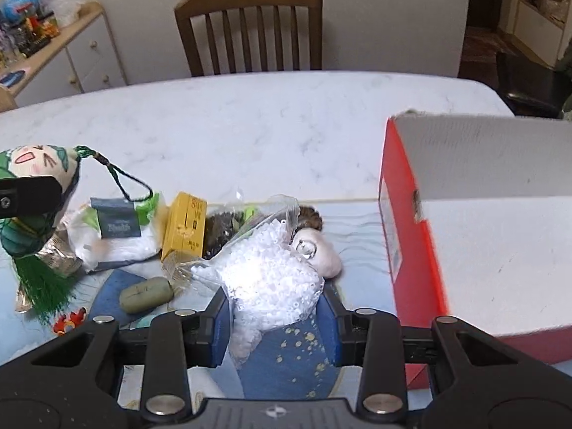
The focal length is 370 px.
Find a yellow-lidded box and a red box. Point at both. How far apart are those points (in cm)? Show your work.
Yellow-lidded box: pixel (188, 210), depth ≈ 35.9 cm
Red box: pixel (530, 230), depth ≈ 33.9 cm
Offset in the image plane ≈ 36.8 cm
Depth offset = 35.9 - 33.9 = 2.0 cm
Distance = √(offset in the image plane² + depth offset²) = √(36.8² + 2.0²) = 36.9 cm
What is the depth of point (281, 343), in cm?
29.6
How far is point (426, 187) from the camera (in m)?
0.370
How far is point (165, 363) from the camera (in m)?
0.071
